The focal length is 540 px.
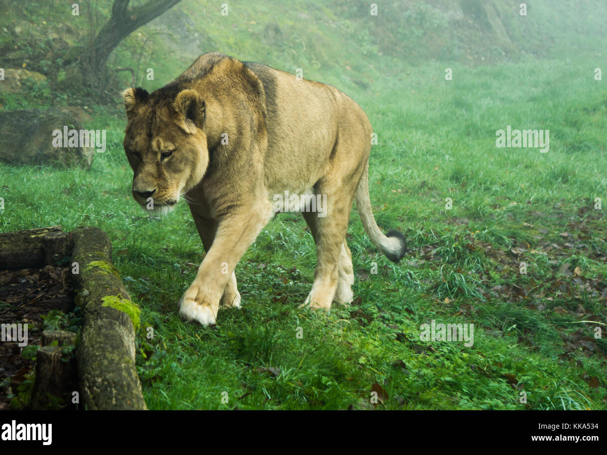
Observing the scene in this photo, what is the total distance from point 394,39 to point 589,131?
40.2 feet

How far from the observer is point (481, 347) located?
18.0 feet

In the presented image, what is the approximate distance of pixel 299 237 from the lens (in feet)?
26.2

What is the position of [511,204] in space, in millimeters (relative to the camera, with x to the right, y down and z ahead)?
(3797, -417, 9853)

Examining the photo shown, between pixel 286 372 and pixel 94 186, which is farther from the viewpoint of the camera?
pixel 94 186

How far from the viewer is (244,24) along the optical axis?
63.0 feet

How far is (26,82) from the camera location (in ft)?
39.1

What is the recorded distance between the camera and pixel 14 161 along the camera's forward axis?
9303 millimetres

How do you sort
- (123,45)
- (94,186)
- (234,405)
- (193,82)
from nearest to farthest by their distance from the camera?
(234,405) → (193,82) → (94,186) → (123,45)

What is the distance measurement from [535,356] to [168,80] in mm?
11758

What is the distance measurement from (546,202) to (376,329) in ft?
20.2

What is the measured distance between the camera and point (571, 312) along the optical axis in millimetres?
6596

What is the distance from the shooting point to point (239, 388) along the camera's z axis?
3.72 m

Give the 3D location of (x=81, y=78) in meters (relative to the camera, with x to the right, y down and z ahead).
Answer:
(-5.30, -3.55, 12.82)

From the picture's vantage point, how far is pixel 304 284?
21.3 feet

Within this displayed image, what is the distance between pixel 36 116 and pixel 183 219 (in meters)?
3.97

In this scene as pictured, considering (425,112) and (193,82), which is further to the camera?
(425,112)

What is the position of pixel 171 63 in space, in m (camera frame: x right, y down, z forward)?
(-3.69, -4.59, 15.09)

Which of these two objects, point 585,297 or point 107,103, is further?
point 107,103

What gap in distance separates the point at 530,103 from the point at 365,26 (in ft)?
32.9

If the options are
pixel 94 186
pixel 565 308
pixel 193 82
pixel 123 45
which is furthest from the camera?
pixel 123 45

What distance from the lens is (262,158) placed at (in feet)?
16.2

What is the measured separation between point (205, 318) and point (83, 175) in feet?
19.2
